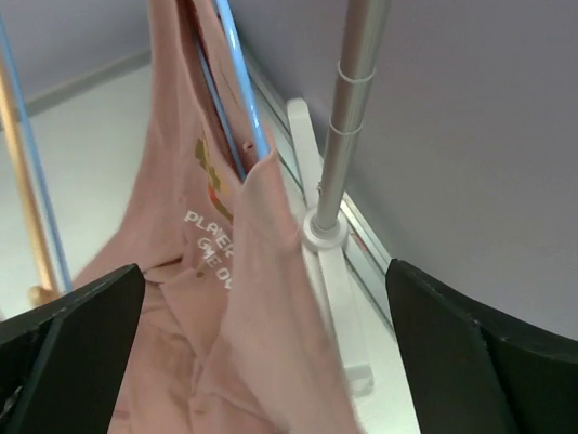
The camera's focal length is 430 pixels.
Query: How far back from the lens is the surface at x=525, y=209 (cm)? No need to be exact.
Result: 31cm
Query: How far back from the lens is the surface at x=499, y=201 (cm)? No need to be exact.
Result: 33cm
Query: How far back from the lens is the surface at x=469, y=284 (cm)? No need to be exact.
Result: 43cm
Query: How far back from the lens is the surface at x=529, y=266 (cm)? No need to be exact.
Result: 34cm
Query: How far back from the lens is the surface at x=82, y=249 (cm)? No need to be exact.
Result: 52cm
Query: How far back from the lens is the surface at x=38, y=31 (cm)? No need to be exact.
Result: 53cm
